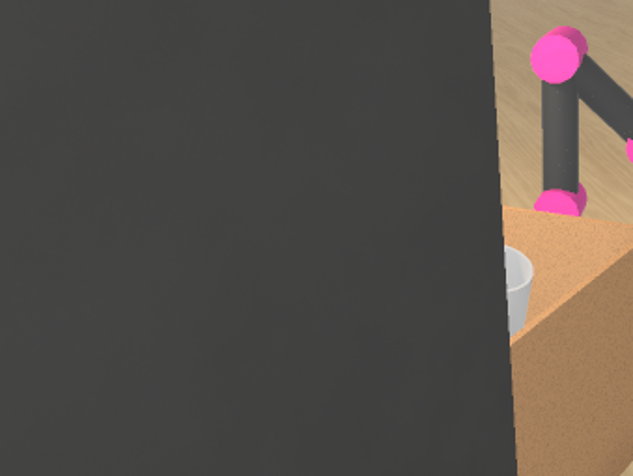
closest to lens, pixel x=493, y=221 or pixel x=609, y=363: Pixel x=493, y=221.
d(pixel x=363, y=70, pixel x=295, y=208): 42 millimetres.
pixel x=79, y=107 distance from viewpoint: 219 millimetres.
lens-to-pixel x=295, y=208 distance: 260 millimetres.
